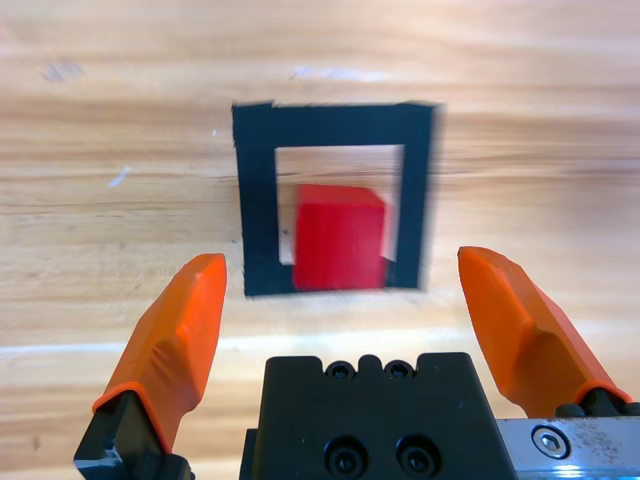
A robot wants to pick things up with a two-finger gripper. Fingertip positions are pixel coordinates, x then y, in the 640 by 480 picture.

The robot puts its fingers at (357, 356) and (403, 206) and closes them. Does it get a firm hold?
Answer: No

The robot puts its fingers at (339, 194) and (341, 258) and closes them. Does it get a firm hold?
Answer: No

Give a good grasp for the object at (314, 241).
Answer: [[272, 227], [393, 227]]

